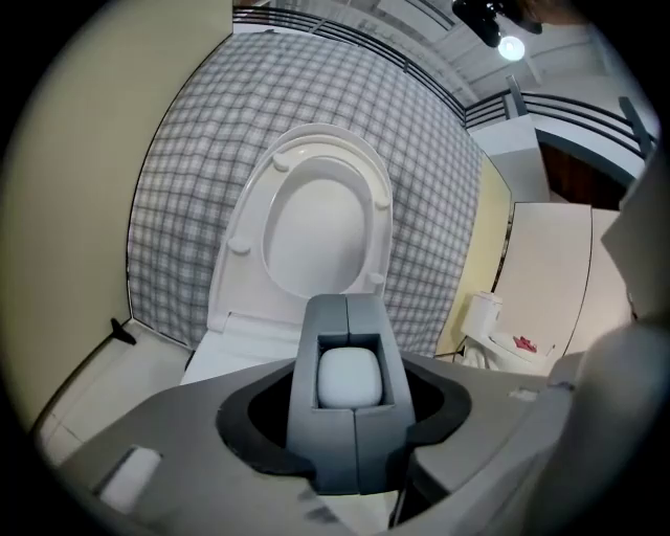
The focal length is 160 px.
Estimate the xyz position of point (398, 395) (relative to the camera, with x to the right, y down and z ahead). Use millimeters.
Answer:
(27, 57, 58)

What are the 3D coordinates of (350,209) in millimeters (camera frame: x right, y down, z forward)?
(29, -154, 387)

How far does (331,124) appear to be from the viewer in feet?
1.590

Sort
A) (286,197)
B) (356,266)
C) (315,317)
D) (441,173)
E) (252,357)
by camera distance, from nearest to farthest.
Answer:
(315,317) → (252,357) → (286,197) → (356,266) → (441,173)

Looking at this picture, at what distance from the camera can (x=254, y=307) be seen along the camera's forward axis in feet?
0.932

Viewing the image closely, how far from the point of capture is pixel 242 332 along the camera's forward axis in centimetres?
25.9

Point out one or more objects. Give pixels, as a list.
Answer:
- toilet brush [350,377]

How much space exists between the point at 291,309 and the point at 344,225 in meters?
0.234

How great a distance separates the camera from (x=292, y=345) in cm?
28.7

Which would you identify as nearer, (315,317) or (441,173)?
(315,317)

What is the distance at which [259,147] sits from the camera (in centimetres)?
45.2

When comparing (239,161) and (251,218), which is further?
(239,161)

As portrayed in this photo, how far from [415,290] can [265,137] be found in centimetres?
98.1

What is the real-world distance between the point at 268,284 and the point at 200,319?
515mm

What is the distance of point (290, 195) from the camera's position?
0.331 metres

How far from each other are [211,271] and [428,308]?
112.7 cm

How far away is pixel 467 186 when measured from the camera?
0.805 meters

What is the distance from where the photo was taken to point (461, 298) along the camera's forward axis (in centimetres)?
102.1
